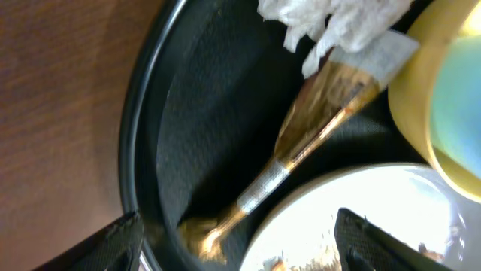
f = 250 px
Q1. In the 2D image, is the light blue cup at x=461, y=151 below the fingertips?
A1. No.

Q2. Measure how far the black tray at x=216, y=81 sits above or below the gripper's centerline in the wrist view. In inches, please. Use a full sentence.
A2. The TCP, moving up or down in the tool frame to center on the black tray at x=216, y=81, needs to go 1.5 inches up.

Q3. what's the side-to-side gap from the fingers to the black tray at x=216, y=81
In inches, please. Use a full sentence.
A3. The side offset from the fingertips to the black tray at x=216, y=81 works out to 0.5 inches to the left.

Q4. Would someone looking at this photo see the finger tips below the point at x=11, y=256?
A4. No.

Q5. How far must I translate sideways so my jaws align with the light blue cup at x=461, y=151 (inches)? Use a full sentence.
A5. In the left-right direction, the light blue cup at x=461, y=151 is displaced from the claw by 3.7 inches to the right.

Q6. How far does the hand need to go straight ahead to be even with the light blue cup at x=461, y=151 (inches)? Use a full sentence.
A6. In the pointing direction, the distance still to close between the jaws and the light blue cup at x=461, y=151 is 0.7 inches.

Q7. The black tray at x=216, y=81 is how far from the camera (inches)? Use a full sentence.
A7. Judging by eye, the black tray at x=216, y=81 is 5.5 inches from the camera.

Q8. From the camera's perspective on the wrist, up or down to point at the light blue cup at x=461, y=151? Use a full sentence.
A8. To point right at the light blue cup at x=461, y=151, the image-frame shift for the gripper is up.

